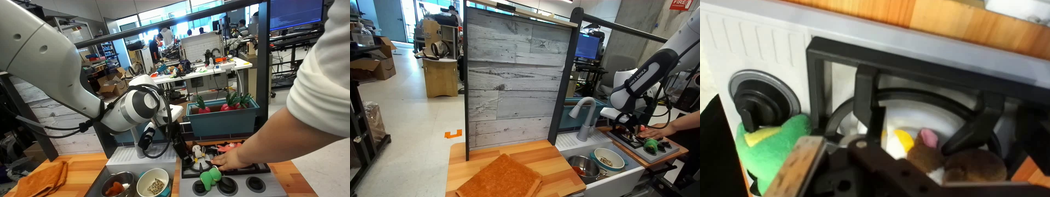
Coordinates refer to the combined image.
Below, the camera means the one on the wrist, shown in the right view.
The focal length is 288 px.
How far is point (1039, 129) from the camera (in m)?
0.138
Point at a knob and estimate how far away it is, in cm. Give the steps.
Pixel: (763, 97)
Opposite edges: (736, 109), (785, 97)
Span in the image = sqrt((785 - 736)^2 + (109 - 97)^2) = 50 px
Real span: about 3.2 cm
Depth = focal length * real span / span in the image = 288 * 3.2 / 50 = 18.4 cm
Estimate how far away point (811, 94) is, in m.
0.177
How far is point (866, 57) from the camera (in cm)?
15.0
